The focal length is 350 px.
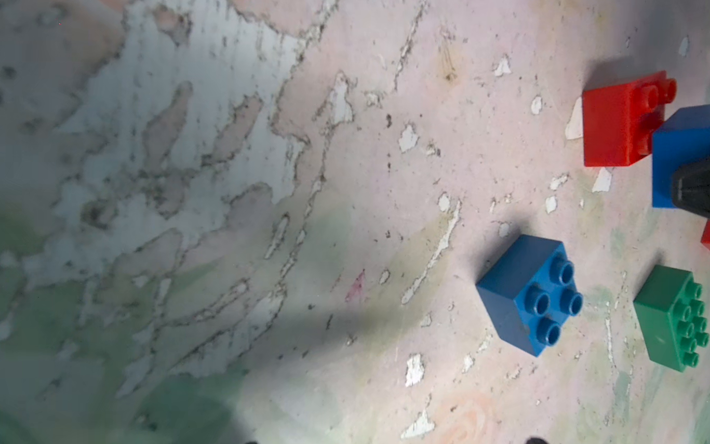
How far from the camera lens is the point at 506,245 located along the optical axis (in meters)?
0.137

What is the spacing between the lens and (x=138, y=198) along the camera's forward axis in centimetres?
8.4

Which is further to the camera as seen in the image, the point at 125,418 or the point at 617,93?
the point at 617,93

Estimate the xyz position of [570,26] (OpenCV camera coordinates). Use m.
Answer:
(0.087, -0.073, 0.137)

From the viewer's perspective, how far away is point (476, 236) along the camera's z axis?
0.423 ft

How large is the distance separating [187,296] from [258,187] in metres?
0.030

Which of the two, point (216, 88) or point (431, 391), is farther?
point (431, 391)

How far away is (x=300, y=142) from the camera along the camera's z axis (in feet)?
0.318

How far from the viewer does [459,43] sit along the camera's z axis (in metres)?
0.115

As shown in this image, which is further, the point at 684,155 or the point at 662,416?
the point at 662,416

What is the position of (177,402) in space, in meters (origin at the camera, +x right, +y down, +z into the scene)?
(-0.044, 0.043, 0.092)

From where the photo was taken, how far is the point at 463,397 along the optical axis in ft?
0.454

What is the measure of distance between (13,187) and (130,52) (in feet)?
0.108

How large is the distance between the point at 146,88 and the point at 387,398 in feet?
0.358

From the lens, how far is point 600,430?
0.199 metres

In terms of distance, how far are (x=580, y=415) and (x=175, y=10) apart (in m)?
0.248

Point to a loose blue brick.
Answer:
[532,290]

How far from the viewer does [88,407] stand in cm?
8.4
